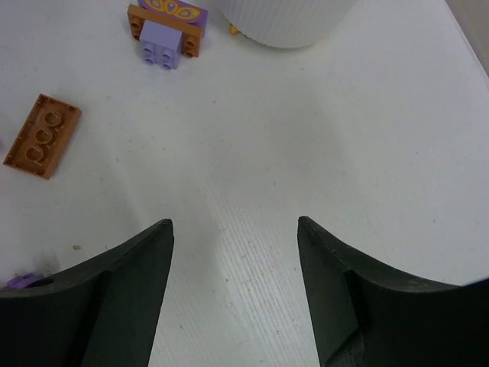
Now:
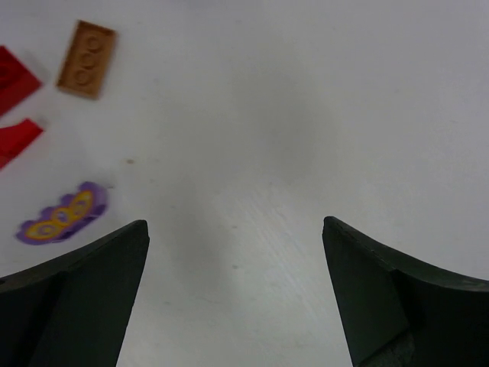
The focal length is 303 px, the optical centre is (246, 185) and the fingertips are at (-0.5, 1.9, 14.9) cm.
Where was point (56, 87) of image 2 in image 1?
[4, 166]
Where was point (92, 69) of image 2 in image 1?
[47, 146]
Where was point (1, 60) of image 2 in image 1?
out of view
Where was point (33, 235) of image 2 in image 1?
out of view
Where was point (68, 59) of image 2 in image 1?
[22, 135]
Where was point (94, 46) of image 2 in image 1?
[54, 122]
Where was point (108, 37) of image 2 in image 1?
[70, 114]
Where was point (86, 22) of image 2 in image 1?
[48, 97]
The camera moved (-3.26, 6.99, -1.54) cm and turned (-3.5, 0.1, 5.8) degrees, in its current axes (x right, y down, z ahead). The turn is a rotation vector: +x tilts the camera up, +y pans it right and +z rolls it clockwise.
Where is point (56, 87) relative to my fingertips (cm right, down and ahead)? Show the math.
Match in image 1: (4, 166)
Lens distortion: small
Corrected for the turn = (4, 166) rotated by (3.5, -0.1, -5.8) degrees = (1, 172)
Parallax in y = 172 - 87 = 85 px
Pixels from centre = 172 - 185 = -13 px
Depth = (focal length * move down - pixels from centre * move ahead) / parallax = (303 * 6.99 - (-13) * (-1.54)) / 85 = (2117.97 - 20.02) / 85 = 2097.95 / 85 = 24.7 cm
Right of the camera ≈ -15.7 cm
Down from the camera ≈ -8.1 cm
Offset = (right, down, depth) - fingertips = (-15.7, -8.1, 24.7) - (-0.5, 1.9, 14.9) = (-15.2, -10.0, 9.8) cm
Between the fingers? no
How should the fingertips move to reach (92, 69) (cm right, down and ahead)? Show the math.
Match in image 1: (47, 146)
Lens distortion: small
Corrected for the turn = (47, 146) rotated by (3.5, -0.1, -5.8) degrees = (41, 148)
Parallax in y = 148 - 69 = 79 px
Pixels from centre = 148 - 185 = -37 px
Depth = (focal length * move down - pixels from centre * move ahead) / parallax = (303 * 6.99 - (-37) * (-1.54)) / 79 = (2117.97 - 56.98) / 79 = 2060.99 / 79 = 26.1 cm
Right of the camera ≈ -13.4 cm
Down from the camera ≈ -10.1 cm
Offset = (right, down, depth) - fingertips = (-13.4, -10.1, 26.1) - (-0.5, 1.9, 14.9) = (-12.9, -12.0, 11.2) cm
Between the fingers? no
